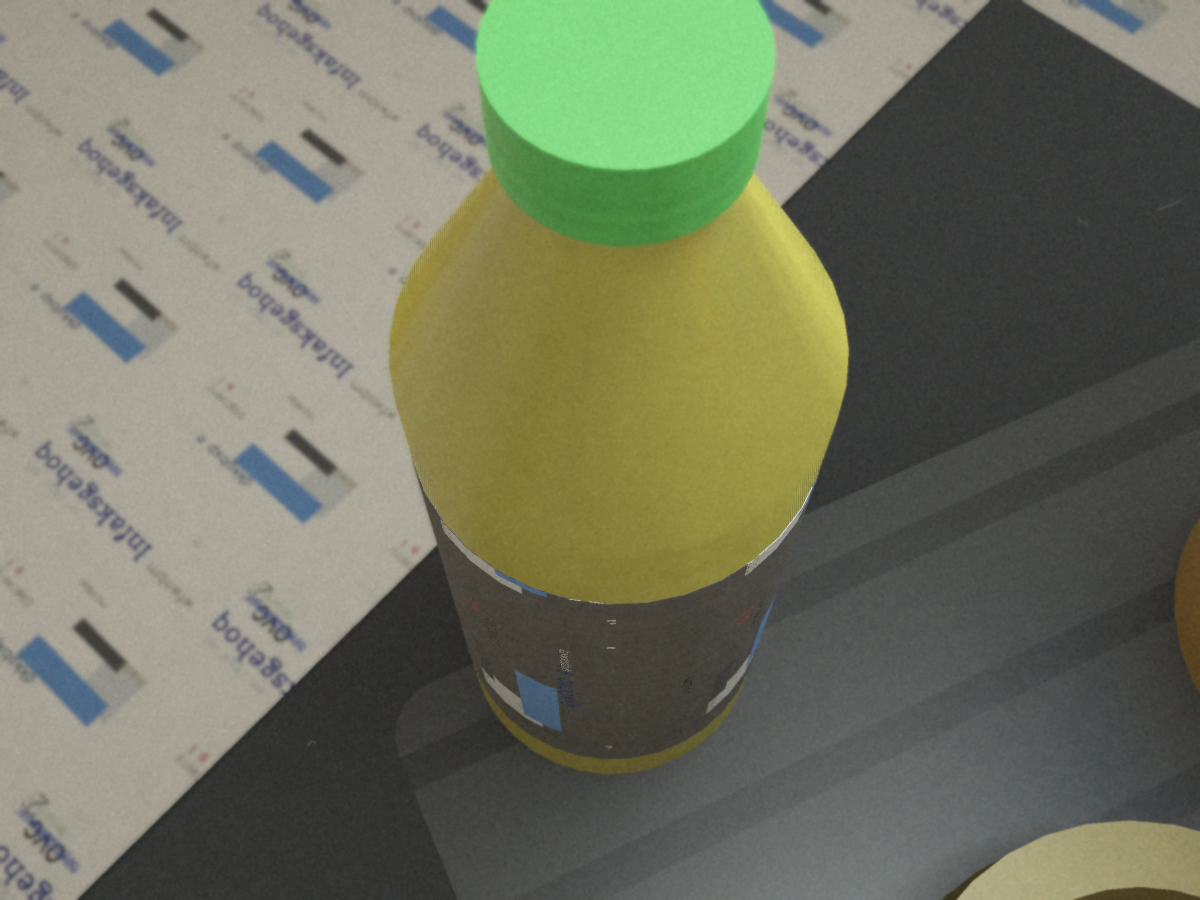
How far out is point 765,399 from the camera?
0.166 metres

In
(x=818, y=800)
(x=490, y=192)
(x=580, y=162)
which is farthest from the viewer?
(x=818, y=800)

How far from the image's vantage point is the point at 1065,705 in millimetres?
300

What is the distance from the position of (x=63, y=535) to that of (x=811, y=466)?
3.882 ft

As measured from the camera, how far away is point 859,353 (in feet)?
1.115

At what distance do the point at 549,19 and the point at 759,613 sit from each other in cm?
12.4

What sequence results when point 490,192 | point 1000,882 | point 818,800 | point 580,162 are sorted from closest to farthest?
point 580,162, point 490,192, point 1000,882, point 818,800

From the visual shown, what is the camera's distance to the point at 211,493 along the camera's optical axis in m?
1.256

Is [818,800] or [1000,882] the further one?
[818,800]

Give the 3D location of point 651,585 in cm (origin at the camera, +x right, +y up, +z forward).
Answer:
(0.7, -1.9, 18.4)

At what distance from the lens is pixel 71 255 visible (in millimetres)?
1370

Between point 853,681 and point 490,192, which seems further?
point 853,681

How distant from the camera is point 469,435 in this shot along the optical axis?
17.0 cm

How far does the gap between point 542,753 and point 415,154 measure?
3.964ft

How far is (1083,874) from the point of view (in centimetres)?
26.2

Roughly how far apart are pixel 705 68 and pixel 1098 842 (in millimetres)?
195

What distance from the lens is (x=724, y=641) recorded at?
226mm

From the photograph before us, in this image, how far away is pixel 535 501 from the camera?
0.170m

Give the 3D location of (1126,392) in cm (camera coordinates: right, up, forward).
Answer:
(13.2, 1.4, 33.4)

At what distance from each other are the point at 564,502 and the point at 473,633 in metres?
0.082

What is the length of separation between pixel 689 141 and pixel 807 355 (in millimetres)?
49

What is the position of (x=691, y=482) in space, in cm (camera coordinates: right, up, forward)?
(1.1, -0.4, 16.7)
